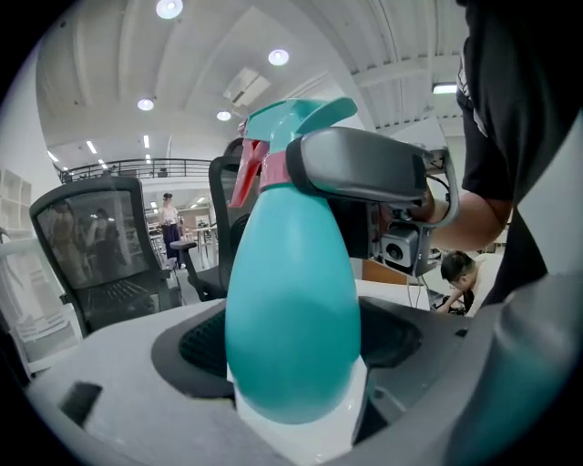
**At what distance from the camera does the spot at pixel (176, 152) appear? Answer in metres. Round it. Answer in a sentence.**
Along the camera's viewing axis, the spot at pixel (176, 152) is 3.77 m out.

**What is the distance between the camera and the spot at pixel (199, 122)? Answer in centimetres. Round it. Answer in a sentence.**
Measured from the camera, the spot at pixel (199, 122) is 382 cm away.

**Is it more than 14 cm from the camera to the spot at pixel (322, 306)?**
no

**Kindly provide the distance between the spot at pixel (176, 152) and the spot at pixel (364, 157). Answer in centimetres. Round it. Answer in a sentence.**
The spot at pixel (176, 152) and the spot at pixel (364, 157) sit about 644 cm from each other.

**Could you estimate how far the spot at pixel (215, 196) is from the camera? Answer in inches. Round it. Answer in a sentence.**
From where the picture was taken, the spot at pixel (215, 196) is about 18 in away.

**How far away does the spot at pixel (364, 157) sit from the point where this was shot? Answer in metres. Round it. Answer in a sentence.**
The camera sees the spot at pixel (364, 157) at a depth of 0.05 m.

